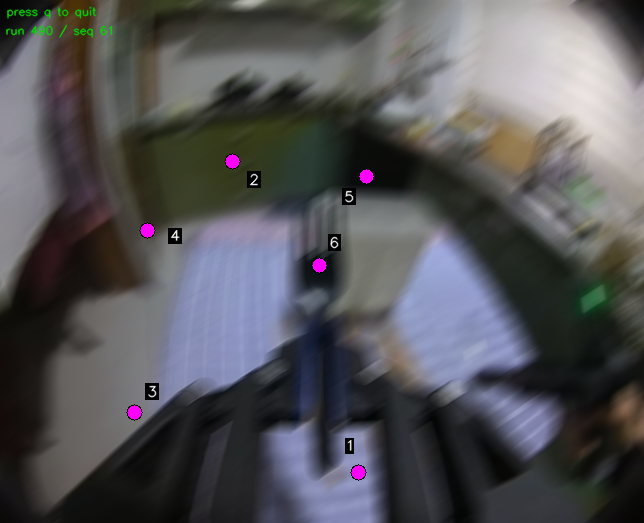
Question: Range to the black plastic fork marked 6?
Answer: 0.4 feet.

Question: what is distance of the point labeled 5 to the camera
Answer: 4.6 feet.

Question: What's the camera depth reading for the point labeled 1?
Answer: 0.7 feet.

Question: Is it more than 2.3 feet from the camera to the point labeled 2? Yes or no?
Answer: Yes.

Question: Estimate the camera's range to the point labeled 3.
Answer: 2.3 feet.

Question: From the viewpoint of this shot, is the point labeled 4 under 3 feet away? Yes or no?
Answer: No.

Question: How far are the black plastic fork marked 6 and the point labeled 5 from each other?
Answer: 4.6 feet.

